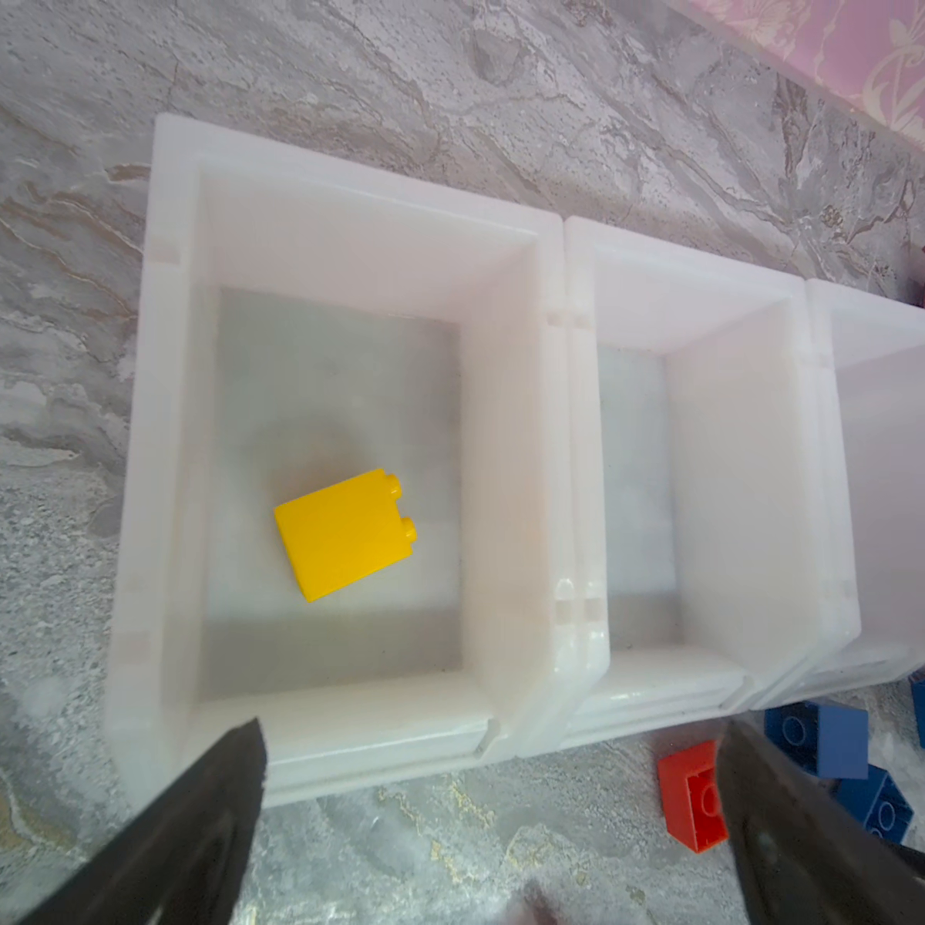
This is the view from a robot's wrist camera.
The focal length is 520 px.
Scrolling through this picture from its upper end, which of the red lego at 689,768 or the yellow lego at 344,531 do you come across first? the yellow lego
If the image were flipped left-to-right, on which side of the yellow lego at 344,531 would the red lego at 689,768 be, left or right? left
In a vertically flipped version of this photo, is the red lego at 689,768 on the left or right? right
